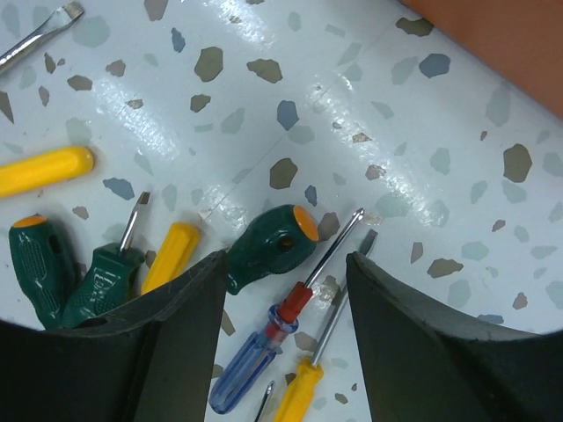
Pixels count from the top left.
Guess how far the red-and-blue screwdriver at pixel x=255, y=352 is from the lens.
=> 206 millimeters
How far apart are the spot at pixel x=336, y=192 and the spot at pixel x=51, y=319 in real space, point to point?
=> 184 millimeters
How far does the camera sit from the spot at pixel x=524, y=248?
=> 201 millimeters
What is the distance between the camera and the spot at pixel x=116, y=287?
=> 194 millimeters
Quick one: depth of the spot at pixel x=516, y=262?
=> 203 millimeters
